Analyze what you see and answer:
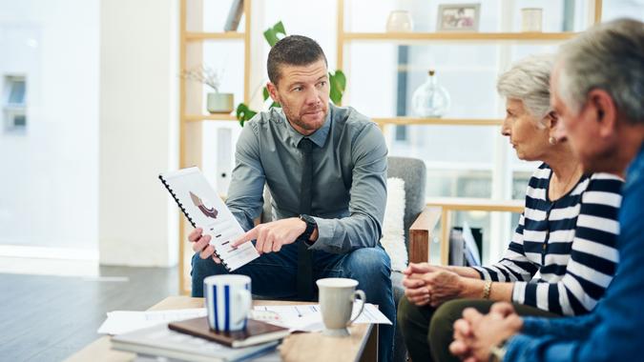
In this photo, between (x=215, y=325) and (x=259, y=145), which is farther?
(x=259, y=145)

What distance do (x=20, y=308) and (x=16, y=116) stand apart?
2055mm

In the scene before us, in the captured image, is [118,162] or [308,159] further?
[118,162]

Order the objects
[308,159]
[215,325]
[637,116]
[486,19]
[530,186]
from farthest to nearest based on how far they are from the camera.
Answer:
[486,19] → [308,159] → [530,186] → [215,325] → [637,116]

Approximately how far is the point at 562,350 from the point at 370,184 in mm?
1219

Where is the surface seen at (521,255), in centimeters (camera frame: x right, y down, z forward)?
(51, 19, 189)

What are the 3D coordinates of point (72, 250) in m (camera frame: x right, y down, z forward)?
(-1.70, 0.47, 5.04)

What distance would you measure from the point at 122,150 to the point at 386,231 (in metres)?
2.34

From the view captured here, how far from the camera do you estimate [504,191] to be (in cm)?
482

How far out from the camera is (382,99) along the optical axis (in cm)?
504

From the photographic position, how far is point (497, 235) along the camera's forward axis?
16.0 feet

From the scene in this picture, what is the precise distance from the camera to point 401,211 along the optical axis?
275 cm

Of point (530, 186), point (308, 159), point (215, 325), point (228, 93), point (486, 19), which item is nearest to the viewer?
point (215, 325)

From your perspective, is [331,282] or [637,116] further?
[331,282]

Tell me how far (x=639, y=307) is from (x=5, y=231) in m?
4.91

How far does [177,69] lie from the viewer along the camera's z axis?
452 centimetres

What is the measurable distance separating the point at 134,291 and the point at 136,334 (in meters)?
2.56

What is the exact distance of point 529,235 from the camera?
179 centimetres

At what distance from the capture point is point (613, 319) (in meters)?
1.05

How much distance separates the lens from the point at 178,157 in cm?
431

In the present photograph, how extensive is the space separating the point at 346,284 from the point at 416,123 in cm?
232

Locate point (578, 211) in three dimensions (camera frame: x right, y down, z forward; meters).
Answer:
(0.55, 0.06, 1.60)

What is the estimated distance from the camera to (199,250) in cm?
199
